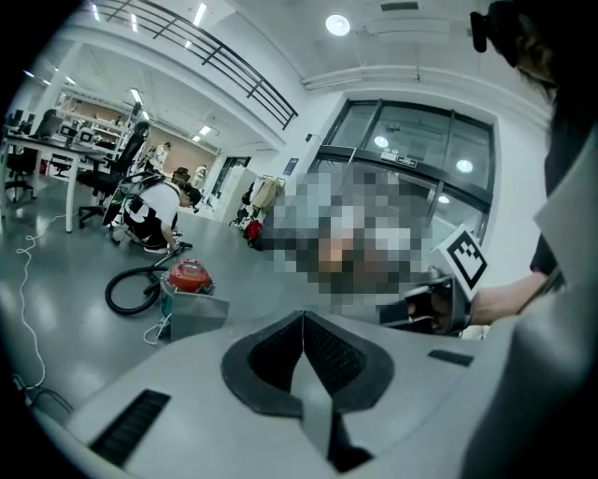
### Depth to the bag at (193, 310), please. Answer in metres. Just the number.
0.55

### distance camera the surface at (291, 180)
Answer in metres. Just the number.
3.03

### Please determine whether the vacuum at (188, 276) is closer to the camera than the surface at (241, 240).
yes

### need distance the vacuum at (188, 276) to the surface at (241, 240)
Answer in metres. Just the number.
2.34

### How far is the surface at (262, 302) from where the picture was taken, in metres? Just the number.
1.40

### At what distance from the camera does the surface at (288, 175) appear, in metres? Just the number.
3.12

### Camera distance of the surface at (389, 144), in metres? Just the number.
2.25

### what depth is the surface at (264, 239) at
Answer in metres. Just the number.
2.81

